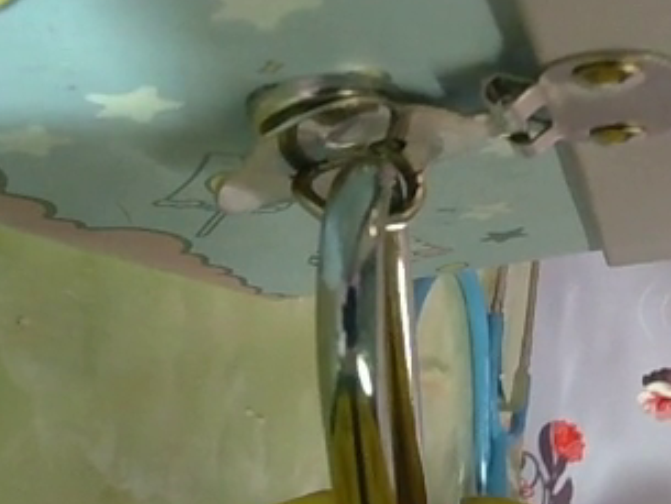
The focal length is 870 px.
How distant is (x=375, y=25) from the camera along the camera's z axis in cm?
5.9

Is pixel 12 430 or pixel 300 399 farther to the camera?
pixel 300 399

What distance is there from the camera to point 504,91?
0.230ft

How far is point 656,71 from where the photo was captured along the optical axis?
66 millimetres

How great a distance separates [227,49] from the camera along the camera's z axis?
0.06m

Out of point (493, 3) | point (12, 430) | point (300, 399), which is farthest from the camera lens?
point (300, 399)

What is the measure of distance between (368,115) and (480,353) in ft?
1.18

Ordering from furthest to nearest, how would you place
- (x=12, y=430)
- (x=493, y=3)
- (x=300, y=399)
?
(x=300, y=399) > (x=12, y=430) > (x=493, y=3)

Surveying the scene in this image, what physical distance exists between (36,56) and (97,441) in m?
0.10

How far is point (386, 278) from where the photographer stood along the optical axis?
7.0cm

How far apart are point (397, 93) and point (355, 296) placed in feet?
0.05

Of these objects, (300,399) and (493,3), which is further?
(300,399)

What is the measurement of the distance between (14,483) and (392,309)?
0.282ft

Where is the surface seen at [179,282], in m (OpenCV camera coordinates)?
(-0.030, 0.006, 0.172)

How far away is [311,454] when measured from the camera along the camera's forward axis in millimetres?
237

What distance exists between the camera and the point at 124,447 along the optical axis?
0.16m

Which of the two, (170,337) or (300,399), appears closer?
(170,337)

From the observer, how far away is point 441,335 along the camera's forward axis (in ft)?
1.19

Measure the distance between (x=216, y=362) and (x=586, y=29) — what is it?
5.48 inches

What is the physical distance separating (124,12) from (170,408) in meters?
0.12

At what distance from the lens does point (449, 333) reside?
37.8 cm

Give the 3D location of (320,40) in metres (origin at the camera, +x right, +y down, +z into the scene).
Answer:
(-0.001, -0.015, 0.061)

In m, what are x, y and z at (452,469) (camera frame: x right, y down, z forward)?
(0.053, 0.098, 0.391)
